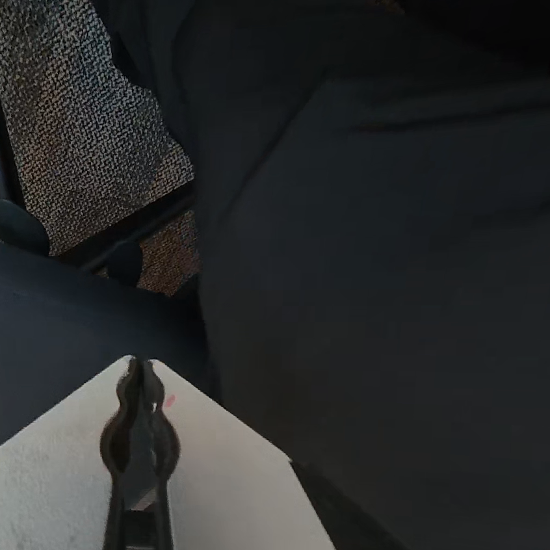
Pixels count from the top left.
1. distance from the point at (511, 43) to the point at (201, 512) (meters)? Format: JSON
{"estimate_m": 0.37}
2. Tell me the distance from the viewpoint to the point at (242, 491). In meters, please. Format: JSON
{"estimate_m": 0.08}
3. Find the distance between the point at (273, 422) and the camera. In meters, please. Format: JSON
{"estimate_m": 0.23}
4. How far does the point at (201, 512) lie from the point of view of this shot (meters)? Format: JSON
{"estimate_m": 0.08}
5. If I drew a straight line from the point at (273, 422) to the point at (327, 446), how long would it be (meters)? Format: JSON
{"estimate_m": 0.03}
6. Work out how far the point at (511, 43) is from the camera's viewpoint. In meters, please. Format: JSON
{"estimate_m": 0.38}
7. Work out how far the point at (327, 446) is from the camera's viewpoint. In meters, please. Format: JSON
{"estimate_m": 0.21}
